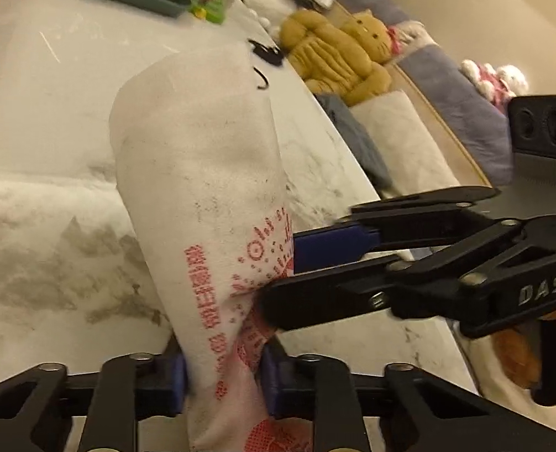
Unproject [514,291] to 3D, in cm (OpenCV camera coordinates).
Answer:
(7.7, 2.0, 11.6)

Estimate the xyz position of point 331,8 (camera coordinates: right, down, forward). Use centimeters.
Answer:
(27.2, -100.4, 171.7)

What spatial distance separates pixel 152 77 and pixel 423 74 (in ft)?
5.116

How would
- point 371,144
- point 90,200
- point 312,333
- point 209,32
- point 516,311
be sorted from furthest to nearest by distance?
point 371,144 > point 209,32 > point 312,333 > point 90,200 > point 516,311

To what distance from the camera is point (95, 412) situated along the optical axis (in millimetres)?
69

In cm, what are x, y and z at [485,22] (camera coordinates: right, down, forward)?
(91.6, -86.3, 145.9)

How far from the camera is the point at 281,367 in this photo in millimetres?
103

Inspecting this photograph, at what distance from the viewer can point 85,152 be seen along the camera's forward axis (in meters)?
0.223

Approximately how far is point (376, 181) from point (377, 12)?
0.947 meters

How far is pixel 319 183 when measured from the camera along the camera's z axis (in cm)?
37.1

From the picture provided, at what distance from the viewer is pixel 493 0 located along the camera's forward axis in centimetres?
142.8

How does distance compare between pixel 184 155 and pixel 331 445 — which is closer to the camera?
pixel 331 445

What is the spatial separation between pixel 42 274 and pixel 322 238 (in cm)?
12.7

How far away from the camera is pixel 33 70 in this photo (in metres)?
0.236

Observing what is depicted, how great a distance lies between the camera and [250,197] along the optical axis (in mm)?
135

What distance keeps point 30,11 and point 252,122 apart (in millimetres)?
285

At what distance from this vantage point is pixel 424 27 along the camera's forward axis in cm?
159.7

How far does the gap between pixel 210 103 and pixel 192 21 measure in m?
0.378

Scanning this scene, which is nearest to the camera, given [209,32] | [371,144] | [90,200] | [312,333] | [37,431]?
[37,431]

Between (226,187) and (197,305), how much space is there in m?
0.039

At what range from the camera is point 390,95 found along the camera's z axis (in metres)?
1.434

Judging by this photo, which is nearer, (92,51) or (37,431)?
(37,431)

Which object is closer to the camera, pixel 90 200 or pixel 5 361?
pixel 5 361
